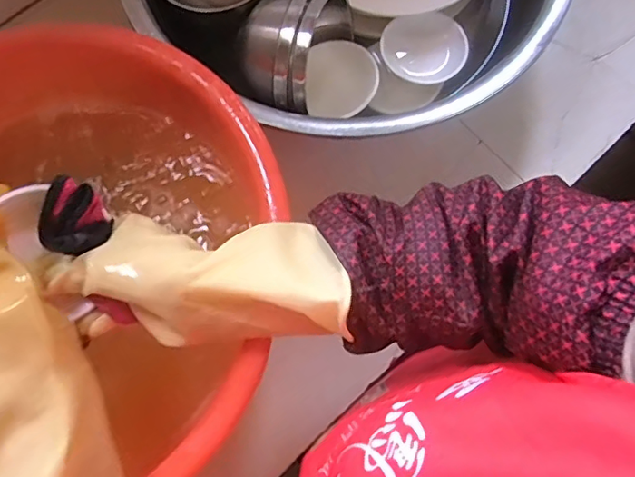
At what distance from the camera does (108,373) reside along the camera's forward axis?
48.6 cm

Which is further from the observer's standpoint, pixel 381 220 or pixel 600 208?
pixel 381 220

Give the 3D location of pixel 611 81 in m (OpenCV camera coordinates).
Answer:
(0.340, -0.181, 0.585)

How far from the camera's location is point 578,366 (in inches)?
10.60

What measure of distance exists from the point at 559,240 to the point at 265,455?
38.2 centimetres

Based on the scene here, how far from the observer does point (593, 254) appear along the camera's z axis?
0.875ft

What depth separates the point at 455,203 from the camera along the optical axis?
0.34 meters

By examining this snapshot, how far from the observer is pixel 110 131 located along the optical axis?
1.797 feet

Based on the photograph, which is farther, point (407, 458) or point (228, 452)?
point (228, 452)

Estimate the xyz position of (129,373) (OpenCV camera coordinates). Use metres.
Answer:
(-0.160, 0.114, 0.489)

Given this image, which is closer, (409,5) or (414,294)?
(414,294)

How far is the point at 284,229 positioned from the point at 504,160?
31.7 centimetres

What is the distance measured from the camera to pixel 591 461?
0.701ft

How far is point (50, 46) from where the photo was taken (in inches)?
20.56

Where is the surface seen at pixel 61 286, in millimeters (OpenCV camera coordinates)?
(-170, 30, 374)

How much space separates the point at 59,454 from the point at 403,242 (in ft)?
0.76

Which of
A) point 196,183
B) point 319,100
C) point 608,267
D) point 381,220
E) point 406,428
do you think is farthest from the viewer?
point 319,100

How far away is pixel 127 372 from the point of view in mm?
488

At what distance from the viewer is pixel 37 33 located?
0.52 meters

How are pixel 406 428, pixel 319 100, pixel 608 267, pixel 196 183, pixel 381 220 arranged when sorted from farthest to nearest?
pixel 319 100
pixel 196 183
pixel 381 220
pixel 406 428
pixel 608 267

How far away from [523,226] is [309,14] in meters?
0.30

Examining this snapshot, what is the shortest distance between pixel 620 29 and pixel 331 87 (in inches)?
13.60

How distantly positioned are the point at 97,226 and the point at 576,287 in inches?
11.96
